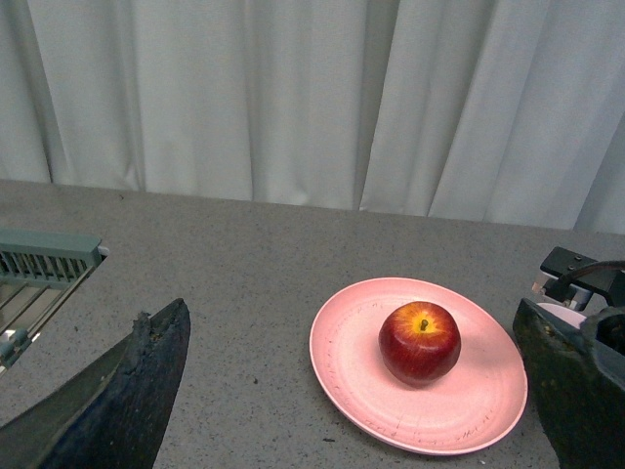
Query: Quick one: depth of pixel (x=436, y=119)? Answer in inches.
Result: 24.7 inches
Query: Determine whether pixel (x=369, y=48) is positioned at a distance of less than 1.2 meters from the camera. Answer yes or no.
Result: Yes
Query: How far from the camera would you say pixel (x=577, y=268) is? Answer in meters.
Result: 0.353 meters
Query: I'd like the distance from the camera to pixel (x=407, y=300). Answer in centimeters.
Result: 50.4 centimeters
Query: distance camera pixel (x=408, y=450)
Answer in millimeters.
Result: 339 millimeters
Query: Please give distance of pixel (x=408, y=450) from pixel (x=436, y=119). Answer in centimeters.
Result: 49.1 centimeters
